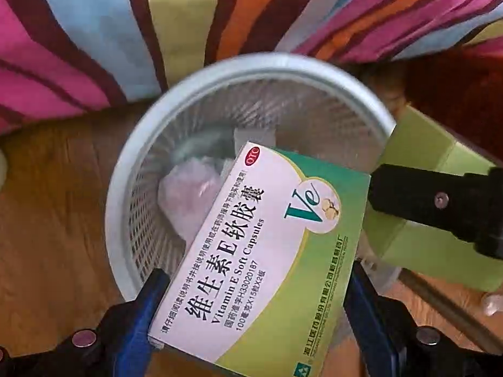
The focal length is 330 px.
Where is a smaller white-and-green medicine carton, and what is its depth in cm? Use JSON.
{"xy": [254, 297], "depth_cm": 9.4}
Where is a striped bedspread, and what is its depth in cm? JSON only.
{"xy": [53, 5], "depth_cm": 9.2}
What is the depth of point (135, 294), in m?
0.214
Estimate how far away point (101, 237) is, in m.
0.420
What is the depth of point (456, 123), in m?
0.314
